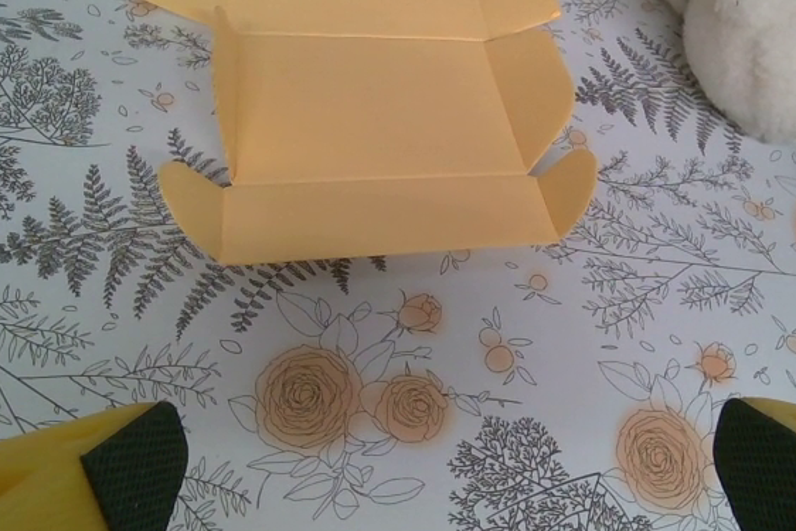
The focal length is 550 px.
Input: From the gripper's perspective, how far above or below its aim is the bear at column 775, row 12?
A) down 5 centimeters
B) up 5 centimeters
Output: B) up 5 centimeters
Input: Tool tip moves 9 centimeters along its heading. Still short of the orange box at column 378, row 96 afterwards?
A) No
B) Yes
Output: B) Yes
Input: What distance separates the bear at column 775, row 12 from the camera?
A) 17 centimeters
B) 11 centimeters
C) 27 centimeters
D) 42 centimeters
Output: C) 27 centimeters
Input: am i left of the bear at column 775, row 12
A) Yes
B) No
Output: A) Yes
Input: sideways move needed to align with the orange box at column 378, row 96?
A) left 3 centimeters
B) right 3 centimeters
Output: A) left 3 centimeters
